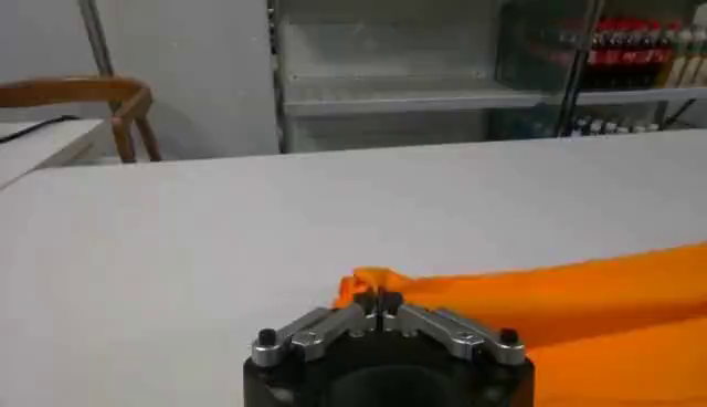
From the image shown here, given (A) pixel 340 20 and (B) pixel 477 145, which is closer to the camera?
(B) pixel 477 145

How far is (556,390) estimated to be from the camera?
0.716ft

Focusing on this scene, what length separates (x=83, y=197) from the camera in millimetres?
434

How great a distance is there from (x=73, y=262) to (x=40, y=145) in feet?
1.329

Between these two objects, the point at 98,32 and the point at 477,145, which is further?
the point at 98,32

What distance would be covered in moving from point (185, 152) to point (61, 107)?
20.14 inches

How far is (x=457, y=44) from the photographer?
1.498 meters

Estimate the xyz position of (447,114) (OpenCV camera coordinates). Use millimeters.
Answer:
(410, -410, 1597)

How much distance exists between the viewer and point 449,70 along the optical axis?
1544mm

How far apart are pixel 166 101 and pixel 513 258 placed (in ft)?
5.471

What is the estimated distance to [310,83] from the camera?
139.5 cm

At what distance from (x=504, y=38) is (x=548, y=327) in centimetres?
151.3

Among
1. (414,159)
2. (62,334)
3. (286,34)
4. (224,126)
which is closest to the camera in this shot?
(62,334)

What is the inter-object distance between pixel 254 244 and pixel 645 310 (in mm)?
327

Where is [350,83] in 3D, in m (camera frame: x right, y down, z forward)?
(-0.015, -0.479, 1.401)

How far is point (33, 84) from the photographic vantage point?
4.279ft

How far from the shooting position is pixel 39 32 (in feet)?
4.660

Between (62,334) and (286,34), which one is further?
(286,34)

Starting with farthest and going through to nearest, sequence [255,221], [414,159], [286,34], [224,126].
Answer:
[224,126] → [286,34] → [414,159] → [255,221]

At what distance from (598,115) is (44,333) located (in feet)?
6.260

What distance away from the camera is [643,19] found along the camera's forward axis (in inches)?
56.21

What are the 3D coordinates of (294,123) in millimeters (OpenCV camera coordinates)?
(-248, -349, 1502)

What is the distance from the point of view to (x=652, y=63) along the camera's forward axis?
4.401 feet
